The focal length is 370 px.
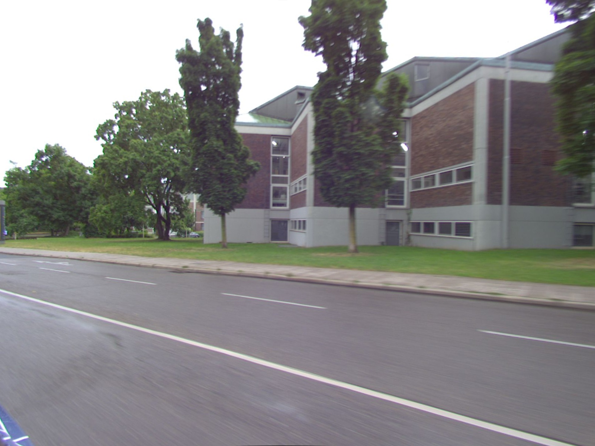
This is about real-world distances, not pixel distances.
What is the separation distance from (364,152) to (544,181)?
1000 centimetres

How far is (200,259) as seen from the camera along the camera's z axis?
19.0 m

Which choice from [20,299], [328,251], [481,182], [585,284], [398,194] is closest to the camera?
[20,299]

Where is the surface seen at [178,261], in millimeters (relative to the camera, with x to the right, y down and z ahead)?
(-6251, 1936, 19239)

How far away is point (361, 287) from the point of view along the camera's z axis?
10.6 metres

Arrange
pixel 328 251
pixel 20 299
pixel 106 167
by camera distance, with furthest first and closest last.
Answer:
pixel 106 167
pixel 328 251
pixel 20 299

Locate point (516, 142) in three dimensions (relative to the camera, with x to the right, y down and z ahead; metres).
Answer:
(10.92, -3.89, 18.92)

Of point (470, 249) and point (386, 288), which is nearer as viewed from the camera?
point (386, 288)

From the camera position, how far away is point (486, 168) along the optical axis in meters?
18.7

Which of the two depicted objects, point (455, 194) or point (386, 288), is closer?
point (386, 288)

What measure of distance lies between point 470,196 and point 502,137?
124 inches

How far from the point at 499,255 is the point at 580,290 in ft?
26.4

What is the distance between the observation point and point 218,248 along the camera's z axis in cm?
2722

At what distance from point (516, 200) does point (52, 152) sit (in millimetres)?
55737

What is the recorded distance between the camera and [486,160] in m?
18.6

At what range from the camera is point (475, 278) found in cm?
1120

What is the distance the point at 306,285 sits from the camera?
11.6 metres

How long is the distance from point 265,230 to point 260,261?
45.2ft

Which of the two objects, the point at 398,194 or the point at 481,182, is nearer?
the point at 481,182

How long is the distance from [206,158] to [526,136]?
57.5 ft

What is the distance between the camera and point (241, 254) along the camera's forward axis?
2192cm

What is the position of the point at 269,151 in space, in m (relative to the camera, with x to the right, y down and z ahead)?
(-2.37, -5.84, 30.92)

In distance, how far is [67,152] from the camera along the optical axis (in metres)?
51.7
